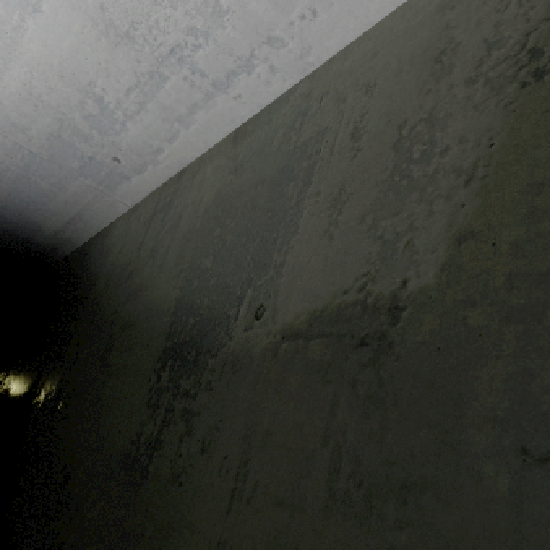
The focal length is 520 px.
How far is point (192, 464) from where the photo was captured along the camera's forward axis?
4.16 feet

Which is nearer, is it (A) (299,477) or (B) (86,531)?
(A) (299,477)

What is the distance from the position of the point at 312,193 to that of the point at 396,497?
860mm

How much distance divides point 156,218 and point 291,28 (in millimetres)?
1084

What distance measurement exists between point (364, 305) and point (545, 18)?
2.16 feet

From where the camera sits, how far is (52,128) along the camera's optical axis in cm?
250

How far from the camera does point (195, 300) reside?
5.57ft

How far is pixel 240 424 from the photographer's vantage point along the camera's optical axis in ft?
3.89

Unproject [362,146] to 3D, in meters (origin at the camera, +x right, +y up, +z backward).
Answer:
(0.23, 0.32, -1.33)

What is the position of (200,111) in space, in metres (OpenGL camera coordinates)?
(-0.29, 0.64, -2.15)

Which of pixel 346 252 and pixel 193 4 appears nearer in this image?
pixel 346 252

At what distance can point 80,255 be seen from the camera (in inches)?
133

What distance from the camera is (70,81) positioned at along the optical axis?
86.1 inches

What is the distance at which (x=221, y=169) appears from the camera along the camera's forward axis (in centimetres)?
207

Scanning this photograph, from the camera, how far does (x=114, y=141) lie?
247 cm

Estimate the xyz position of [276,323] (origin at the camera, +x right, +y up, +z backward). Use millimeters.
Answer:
(7, -123, -1263)

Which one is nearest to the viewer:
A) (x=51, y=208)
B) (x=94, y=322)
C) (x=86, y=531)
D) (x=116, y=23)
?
(x=86, y=531)

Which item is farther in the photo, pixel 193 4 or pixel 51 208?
pixel 51 208

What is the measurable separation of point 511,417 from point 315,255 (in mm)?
667

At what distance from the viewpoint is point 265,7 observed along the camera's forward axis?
1.67 meters

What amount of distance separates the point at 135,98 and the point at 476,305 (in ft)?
5.83

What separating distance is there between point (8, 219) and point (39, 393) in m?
1.34

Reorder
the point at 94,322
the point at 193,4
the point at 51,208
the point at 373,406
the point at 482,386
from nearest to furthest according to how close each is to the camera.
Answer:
the point at 482,386
the point at 373,406
the point at 193,4
the point at 94,322
the point at 51,208
